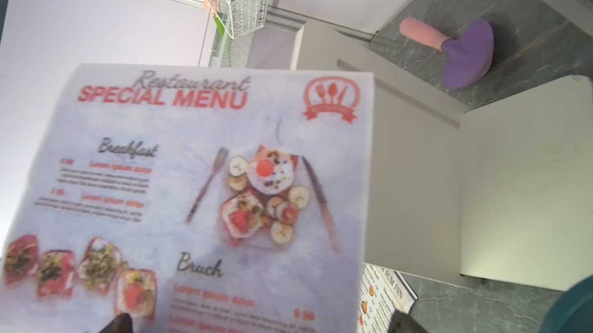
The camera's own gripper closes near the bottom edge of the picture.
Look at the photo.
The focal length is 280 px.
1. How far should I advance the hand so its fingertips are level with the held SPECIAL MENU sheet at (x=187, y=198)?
1.0 inches
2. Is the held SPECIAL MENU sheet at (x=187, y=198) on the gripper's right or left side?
left
